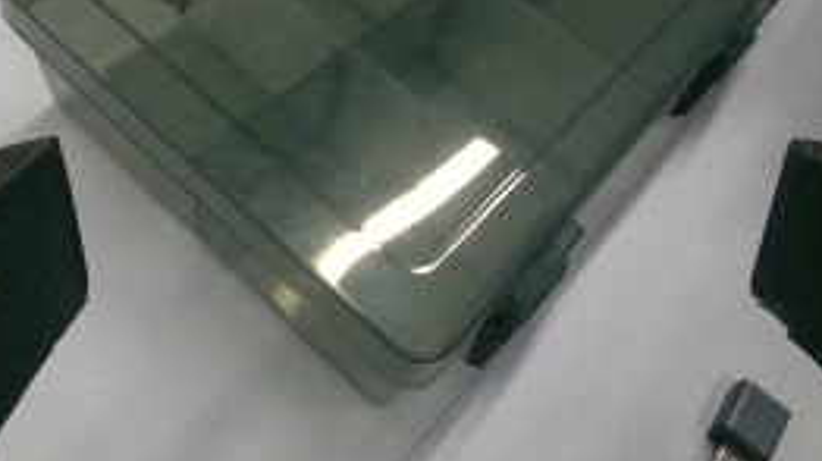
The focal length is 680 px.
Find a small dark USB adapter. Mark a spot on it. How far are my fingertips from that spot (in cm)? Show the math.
Where the fingertips would meet: pixel (403, 190), depth ≈ 10.8 cm
Small dark USB adapter: pixel (748, 424), depth ≈ 17.2 cm
Ahead = object depth − fingertip depth = 17.2 − 10.8 = 6.4 cm
Right of the fingertips ≈ 9.1 cm
Down from the fingertips ≈ 5.7 cm
Total distance = √(ahead² + right² + down²) = √(6.4² + 9.1² + 5.7²) = 12.5 cm
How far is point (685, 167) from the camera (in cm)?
22.0
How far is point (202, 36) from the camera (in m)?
0.16
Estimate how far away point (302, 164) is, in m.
0.14
